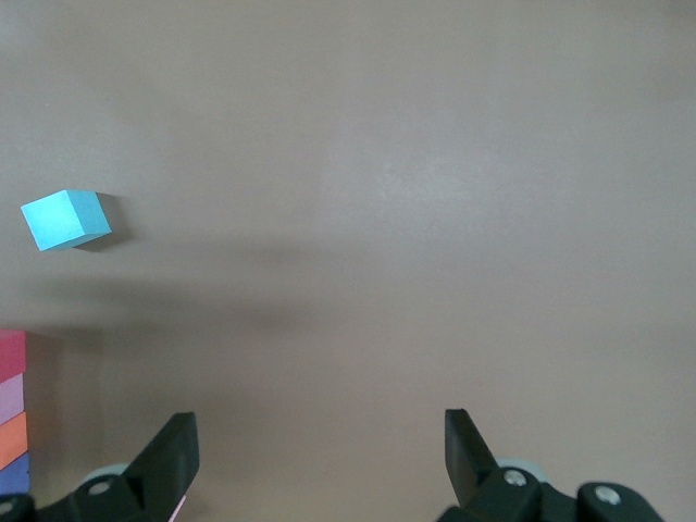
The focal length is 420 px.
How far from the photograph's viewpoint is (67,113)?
551 mm

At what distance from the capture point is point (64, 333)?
0.59 meters

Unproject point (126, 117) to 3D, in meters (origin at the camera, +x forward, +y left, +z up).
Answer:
(0.552, 0.296, 0.192)

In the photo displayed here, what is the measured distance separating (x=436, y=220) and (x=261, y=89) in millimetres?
288

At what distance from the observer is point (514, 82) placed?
0.55 metres

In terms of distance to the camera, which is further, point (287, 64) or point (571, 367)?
point (571, 367)

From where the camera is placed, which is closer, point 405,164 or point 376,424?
point 405,164

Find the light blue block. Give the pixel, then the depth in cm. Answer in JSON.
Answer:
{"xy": [65, 218], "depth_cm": 50.8}

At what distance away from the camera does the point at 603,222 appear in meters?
0.57

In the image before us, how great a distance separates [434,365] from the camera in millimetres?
593

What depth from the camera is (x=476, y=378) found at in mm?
595

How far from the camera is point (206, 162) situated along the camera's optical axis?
0.56m

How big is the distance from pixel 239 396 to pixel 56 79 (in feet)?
1.61

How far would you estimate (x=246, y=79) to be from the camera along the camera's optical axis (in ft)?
1.79

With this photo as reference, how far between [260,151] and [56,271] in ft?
1.08

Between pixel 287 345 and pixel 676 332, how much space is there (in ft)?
1.80

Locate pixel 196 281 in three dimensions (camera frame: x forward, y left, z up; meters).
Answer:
(0.578, 0.212, -0.025)
